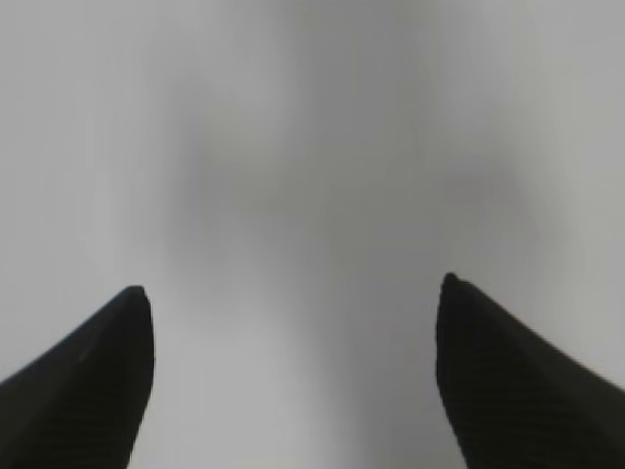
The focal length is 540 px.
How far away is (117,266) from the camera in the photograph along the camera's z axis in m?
0.189

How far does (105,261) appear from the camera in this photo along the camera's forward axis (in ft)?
0.622

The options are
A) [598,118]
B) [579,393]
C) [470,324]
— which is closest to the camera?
[579,393]

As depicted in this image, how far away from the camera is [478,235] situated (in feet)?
0.605

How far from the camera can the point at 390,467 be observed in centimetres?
18.7

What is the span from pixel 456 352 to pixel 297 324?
0.085m

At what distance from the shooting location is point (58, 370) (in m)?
0.084

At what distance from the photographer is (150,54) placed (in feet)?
0.618

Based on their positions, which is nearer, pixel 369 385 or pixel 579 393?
pixel 579 393

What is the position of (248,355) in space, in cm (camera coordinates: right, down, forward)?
(-2.2, 4.1, 18.8)

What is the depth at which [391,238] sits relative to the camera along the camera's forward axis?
186 mm

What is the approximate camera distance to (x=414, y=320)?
186mm

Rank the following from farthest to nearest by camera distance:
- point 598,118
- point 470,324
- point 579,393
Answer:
point 598,118, point 470,324, point 579,393

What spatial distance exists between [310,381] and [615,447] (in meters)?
0.130

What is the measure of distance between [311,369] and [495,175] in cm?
9.1

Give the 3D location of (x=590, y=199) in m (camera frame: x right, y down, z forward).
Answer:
(0.092, -0.012, 0.183)

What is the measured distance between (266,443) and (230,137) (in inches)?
4.16

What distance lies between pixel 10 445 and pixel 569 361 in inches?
3.14

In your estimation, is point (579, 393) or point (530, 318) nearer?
point (579, 393)

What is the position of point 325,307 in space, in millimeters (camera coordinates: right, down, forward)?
(4, 25, 187)

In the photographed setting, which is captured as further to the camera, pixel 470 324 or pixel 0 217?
pixel 0 217

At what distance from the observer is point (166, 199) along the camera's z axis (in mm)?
188

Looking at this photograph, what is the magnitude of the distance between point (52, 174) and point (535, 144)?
0.168 metres
